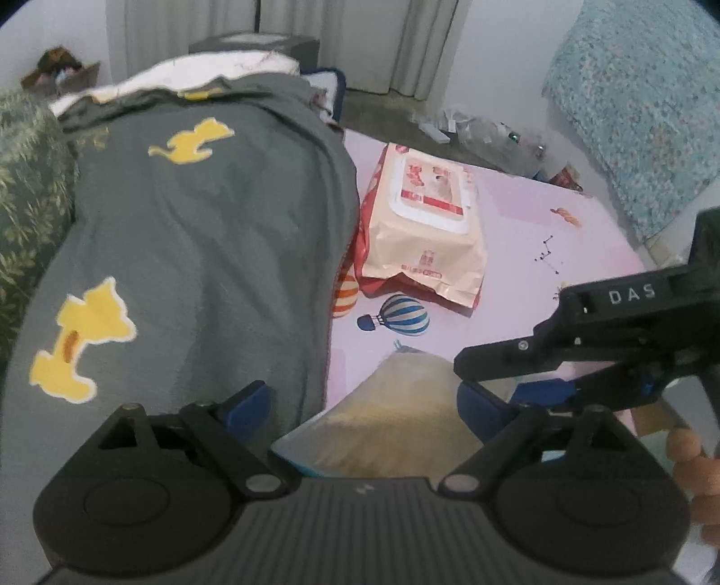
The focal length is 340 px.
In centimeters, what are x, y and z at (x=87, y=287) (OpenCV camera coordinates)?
(-14.3, -1.0, 13.2)

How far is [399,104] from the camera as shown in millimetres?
1767

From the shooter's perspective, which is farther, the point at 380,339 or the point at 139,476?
the point at 380,339

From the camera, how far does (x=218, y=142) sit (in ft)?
0.76

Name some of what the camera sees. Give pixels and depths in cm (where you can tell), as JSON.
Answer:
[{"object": "green leaf-print cloth", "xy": [27, 203]}, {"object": "teal knitted cover", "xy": [639, 113]}, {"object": "pink play mat", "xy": [518, 234], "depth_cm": 37.6}]

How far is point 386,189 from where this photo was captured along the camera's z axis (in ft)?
0.92

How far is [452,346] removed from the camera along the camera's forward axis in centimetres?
26.5

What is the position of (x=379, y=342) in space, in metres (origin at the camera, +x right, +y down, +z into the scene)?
(0.013, 0.027, 0.255)

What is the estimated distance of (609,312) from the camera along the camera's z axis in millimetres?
108

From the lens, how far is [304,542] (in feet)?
0.14

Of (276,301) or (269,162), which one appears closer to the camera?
(276,301)

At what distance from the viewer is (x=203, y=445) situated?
73mm

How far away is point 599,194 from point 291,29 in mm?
1882

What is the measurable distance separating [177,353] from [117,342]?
0.03m

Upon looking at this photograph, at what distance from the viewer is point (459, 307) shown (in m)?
0.29

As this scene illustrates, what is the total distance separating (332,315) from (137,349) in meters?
0.15

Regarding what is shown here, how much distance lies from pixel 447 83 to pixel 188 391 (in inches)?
78.82

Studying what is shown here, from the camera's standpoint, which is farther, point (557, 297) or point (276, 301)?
point (557, 297)
